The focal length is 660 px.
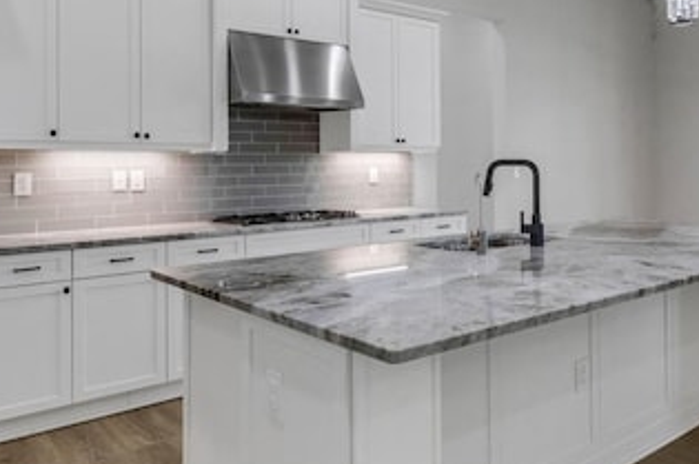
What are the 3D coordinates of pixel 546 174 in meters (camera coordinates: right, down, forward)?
(1.96, -0.57, 6.29)

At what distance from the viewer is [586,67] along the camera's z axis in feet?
21.6

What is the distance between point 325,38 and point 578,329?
2.68 metres

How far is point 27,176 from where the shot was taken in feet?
12.0

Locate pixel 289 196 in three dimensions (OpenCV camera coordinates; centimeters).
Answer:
(-39, -26, 464)

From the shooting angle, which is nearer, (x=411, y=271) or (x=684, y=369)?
(x=411, y=271)

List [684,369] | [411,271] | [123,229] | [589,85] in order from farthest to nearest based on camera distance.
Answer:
1. [589,85]
2. [123,229]
3. [684,369]
4. [411,271]

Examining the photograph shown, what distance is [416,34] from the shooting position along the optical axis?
4.88m

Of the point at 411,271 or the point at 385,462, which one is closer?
the point at 385,462

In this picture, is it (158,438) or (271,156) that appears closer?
(158,438)

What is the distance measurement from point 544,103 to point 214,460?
5032mm

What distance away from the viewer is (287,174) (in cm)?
461

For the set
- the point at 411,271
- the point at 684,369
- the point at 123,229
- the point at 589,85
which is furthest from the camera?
the point at 589,85

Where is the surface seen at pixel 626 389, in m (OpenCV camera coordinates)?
(1.13, 0.63, 2.64)

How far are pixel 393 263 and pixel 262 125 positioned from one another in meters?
2.44

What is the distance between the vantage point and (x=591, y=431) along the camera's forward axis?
2.50 m

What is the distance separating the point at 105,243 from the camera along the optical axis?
338cm

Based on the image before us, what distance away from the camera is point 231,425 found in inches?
82.0

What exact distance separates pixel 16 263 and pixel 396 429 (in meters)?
2.34

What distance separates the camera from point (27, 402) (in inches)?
129

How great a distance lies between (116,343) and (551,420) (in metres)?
2.17

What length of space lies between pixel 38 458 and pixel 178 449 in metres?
0.57

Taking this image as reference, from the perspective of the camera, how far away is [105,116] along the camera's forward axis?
3.59 meters
